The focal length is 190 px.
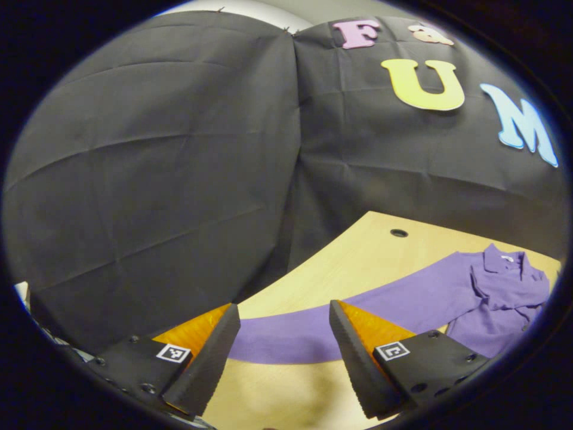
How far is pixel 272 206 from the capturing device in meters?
0.984

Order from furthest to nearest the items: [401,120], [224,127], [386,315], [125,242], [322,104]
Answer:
[322,104] → [224,127] → [401,120] → [125,242] → [386,315]

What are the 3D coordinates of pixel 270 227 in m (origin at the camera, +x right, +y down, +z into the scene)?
(-0.086, 0.073, 0.997)

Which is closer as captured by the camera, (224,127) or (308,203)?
(224,127)

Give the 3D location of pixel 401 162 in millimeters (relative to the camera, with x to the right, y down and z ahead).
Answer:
(474, -246, 655)

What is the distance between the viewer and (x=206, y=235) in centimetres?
75.9

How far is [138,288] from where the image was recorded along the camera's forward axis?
0.549 meters

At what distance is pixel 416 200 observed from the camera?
0.638m

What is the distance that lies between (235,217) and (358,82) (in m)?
0.971

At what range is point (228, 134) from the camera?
749 millimetres

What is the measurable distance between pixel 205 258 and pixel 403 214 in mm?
877

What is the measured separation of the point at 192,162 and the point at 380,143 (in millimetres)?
787

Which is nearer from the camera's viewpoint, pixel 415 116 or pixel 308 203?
pixel 415 116

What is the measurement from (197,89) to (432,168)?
102.7 cm

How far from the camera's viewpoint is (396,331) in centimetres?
7.9

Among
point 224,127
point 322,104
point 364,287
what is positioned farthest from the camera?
point 322,104

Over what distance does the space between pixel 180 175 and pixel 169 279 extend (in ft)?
1.611

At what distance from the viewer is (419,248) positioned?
1.239 ft

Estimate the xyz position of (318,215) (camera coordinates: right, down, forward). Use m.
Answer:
(0.179, 0.002, 1.055)

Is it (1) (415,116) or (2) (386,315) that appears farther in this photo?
(1) (415,116)

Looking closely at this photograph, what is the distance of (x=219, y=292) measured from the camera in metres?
0.830

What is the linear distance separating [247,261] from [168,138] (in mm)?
739

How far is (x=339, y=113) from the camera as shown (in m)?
0.805
